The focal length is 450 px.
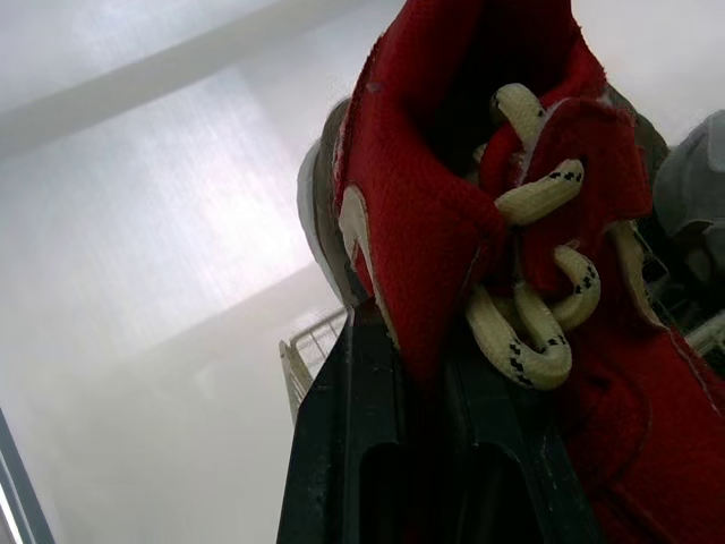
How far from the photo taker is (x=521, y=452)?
0.191ft

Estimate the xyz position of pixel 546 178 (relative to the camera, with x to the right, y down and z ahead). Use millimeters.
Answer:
(27, -13, 67)

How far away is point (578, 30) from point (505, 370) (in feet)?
0.225

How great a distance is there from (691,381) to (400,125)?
6.9cm

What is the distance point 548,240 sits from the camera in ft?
0.231

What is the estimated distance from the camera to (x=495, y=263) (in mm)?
68

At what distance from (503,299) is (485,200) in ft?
0.059

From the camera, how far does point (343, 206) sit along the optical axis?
0.089m

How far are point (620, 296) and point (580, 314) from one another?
0.048 ft

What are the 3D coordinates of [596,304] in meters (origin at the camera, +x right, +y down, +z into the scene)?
(0.037, 0.006, 0.072)

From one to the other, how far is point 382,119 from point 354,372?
0.133ft

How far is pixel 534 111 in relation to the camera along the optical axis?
72 mm

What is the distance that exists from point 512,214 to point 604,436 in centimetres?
4.0

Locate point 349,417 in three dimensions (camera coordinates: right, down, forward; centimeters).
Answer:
(-0.2, 2.0, 6.0)

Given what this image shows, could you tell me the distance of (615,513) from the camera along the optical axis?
0.238 feet

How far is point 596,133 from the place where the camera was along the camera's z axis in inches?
2.90

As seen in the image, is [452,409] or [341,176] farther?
[341,176]

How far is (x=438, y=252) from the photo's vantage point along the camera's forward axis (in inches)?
2.56

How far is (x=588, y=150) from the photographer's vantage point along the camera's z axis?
72 mm
